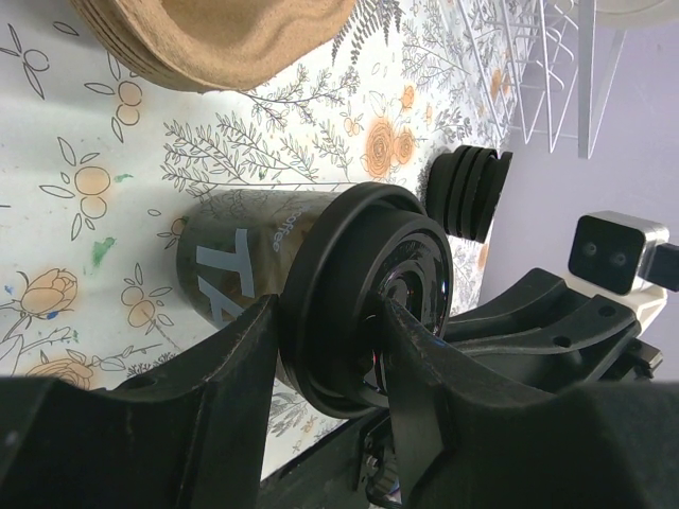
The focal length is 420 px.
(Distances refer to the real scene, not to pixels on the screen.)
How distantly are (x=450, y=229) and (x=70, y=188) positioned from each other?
332mm

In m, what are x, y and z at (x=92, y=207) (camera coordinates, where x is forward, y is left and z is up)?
(0.157, 0.091, 0.019)

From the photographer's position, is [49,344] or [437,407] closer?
[437,407]

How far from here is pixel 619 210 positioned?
0.573m

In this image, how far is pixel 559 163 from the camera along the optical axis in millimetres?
608

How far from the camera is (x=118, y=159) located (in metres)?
0.161

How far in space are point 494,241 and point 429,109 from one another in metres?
0.364

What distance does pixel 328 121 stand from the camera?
0.855 ft

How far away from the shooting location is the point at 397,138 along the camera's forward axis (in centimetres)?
33.6

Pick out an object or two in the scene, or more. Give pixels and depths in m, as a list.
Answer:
- lid (366, 297): 0.127 m

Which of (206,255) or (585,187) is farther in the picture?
(585,187)

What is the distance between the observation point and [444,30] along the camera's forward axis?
36.3cm

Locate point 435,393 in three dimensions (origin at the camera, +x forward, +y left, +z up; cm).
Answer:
(6.9, -1.7, -2.2)

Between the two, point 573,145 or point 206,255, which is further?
point 573,145

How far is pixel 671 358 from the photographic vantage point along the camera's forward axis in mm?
557

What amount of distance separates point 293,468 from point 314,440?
2.7cm

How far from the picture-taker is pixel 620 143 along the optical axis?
56.5cm

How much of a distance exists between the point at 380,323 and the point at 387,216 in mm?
35
